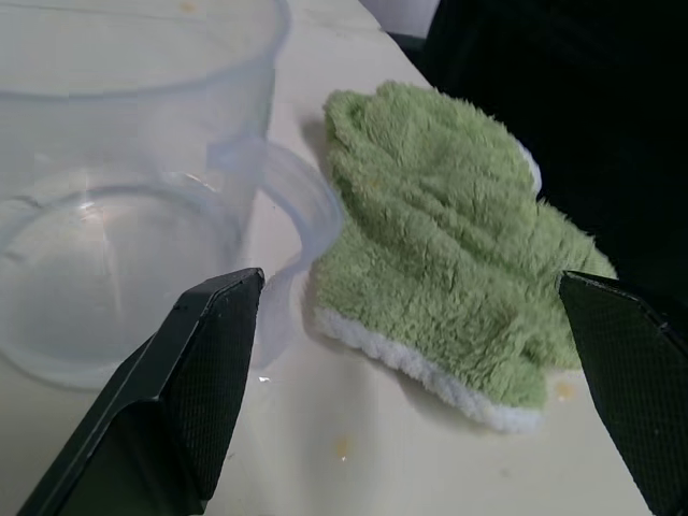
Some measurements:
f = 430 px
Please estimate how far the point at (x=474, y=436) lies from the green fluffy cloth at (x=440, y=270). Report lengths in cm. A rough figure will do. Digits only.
6
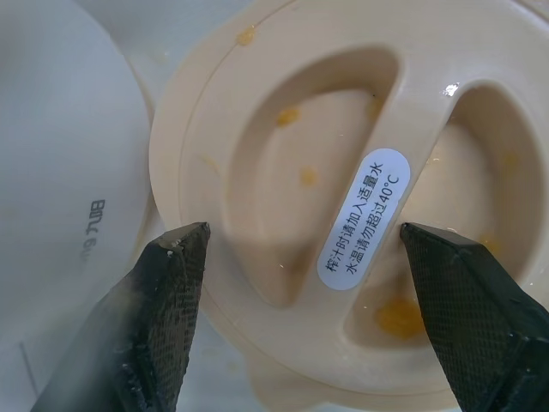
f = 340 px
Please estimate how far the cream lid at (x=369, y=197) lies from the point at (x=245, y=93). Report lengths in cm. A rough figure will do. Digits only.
5
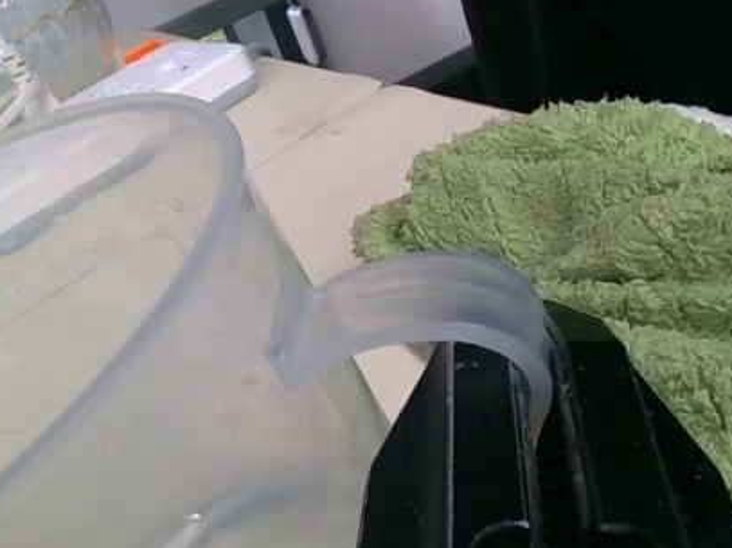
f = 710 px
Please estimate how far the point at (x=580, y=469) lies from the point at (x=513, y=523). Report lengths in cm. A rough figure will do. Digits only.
1
